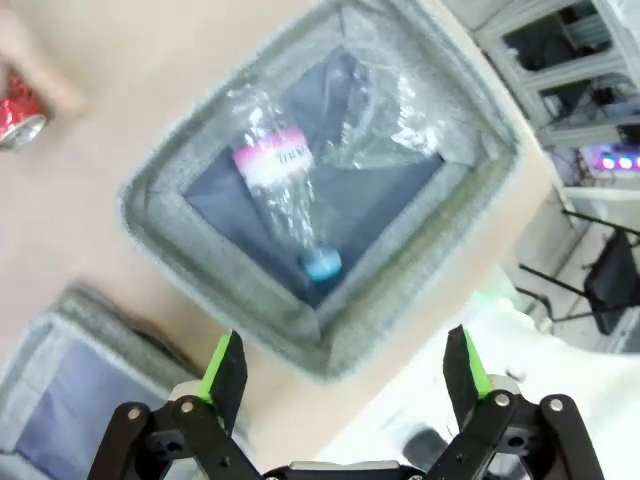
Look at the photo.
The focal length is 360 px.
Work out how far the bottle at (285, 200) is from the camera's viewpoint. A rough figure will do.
27 cm
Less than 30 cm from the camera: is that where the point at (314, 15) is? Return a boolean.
true
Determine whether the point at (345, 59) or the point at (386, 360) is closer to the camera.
the point at (345, 59)
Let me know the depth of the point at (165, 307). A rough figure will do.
30 cm
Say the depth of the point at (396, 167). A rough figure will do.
34 cm
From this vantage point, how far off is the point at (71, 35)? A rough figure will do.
24 cm
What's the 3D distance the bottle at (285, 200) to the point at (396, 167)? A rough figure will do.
13 cm
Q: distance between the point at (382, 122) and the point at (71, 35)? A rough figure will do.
32 cm
